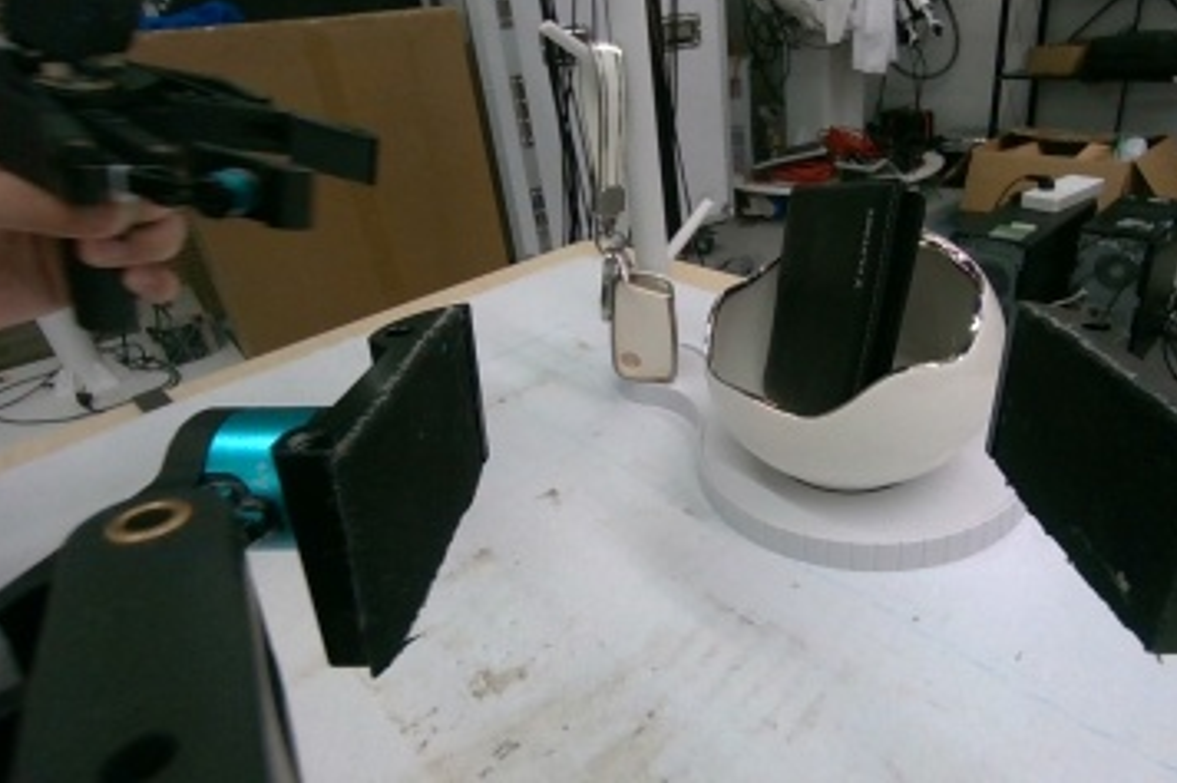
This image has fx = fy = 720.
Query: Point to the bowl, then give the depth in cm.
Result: (854, 408), 28cm
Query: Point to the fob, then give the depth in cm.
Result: (643, 322), 43cm
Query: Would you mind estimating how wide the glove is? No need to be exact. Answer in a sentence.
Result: I can't tell, because I don't see any glove.
